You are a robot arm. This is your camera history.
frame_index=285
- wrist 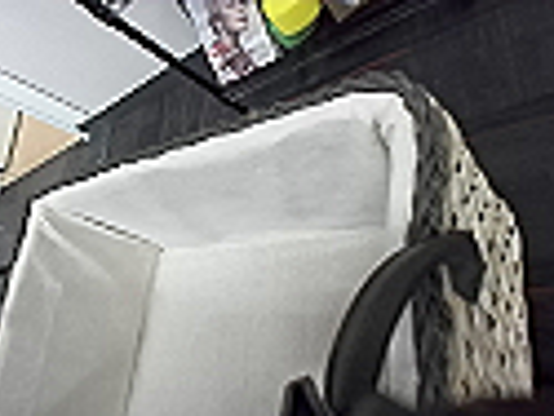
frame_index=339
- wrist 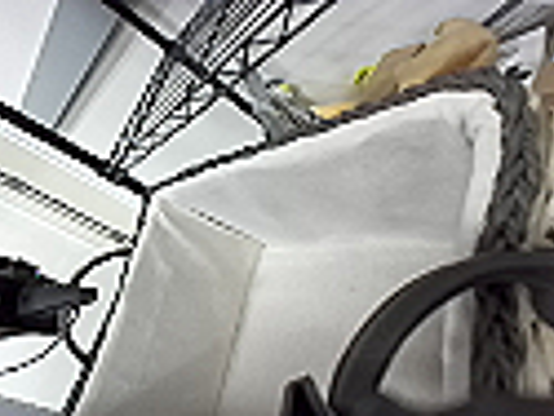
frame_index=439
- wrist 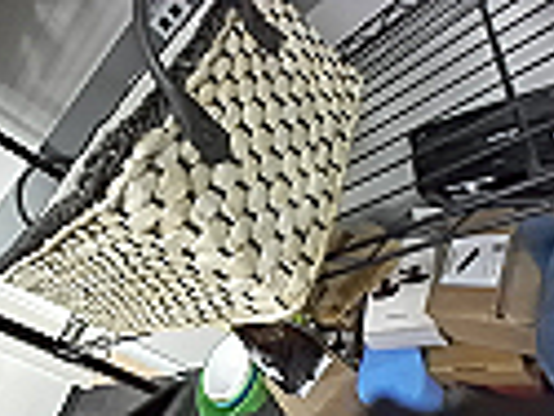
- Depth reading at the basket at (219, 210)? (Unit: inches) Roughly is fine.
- 10 inches.
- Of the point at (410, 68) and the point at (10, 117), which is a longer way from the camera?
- The point at (10, 117).
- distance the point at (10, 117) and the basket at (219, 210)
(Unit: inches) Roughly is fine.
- 31 inches.
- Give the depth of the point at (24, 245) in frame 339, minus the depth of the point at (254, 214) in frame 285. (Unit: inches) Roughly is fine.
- 86 inches.
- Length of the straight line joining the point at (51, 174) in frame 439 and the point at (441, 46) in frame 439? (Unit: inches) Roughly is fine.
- 30 inches.
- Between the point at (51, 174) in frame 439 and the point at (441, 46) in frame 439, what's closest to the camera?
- The point at (441, 46) in frame 439.
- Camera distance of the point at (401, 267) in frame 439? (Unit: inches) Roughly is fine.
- 26 inches.
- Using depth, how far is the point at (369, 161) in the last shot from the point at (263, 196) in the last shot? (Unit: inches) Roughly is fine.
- 19 inches.
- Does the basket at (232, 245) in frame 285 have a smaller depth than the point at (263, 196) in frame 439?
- Nope.
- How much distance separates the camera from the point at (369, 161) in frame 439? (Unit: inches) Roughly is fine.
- 28 inches.
